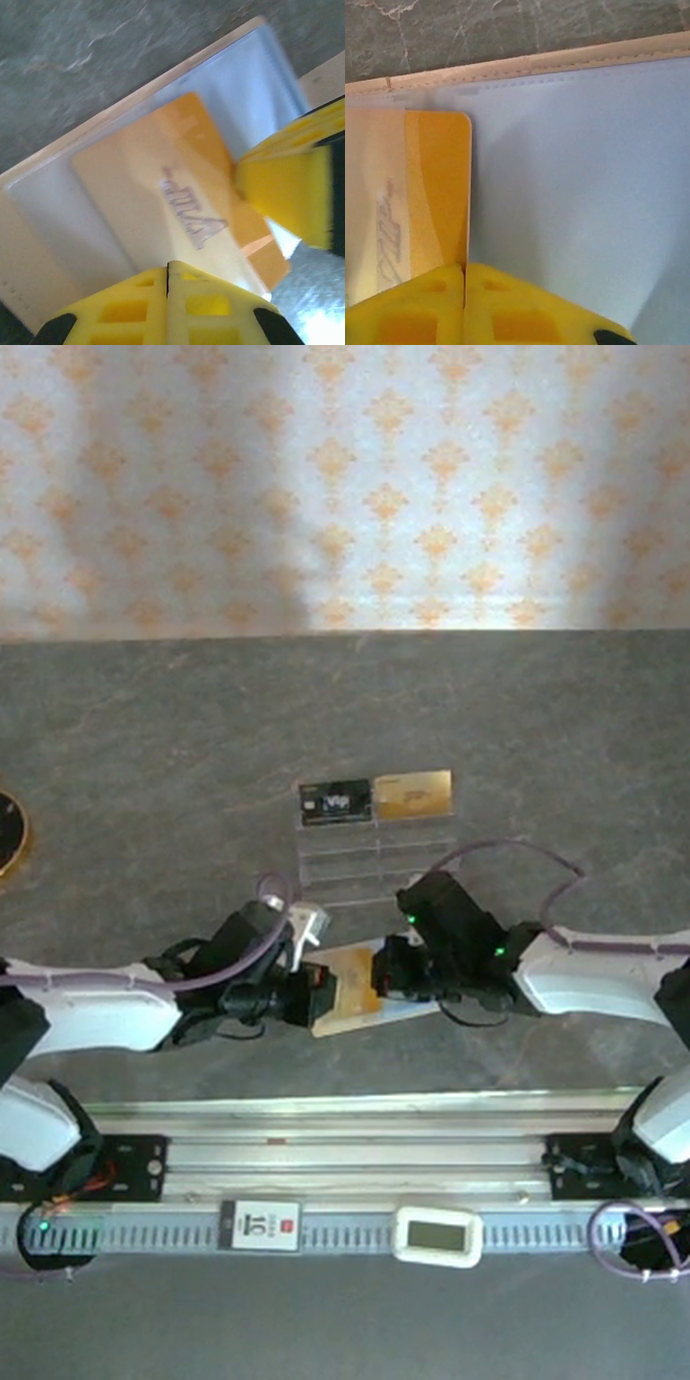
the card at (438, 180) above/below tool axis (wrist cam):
Up 1.7 centimeters
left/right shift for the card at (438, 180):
Left 0.8 centimeters
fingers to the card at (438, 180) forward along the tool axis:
1.8 centimeters
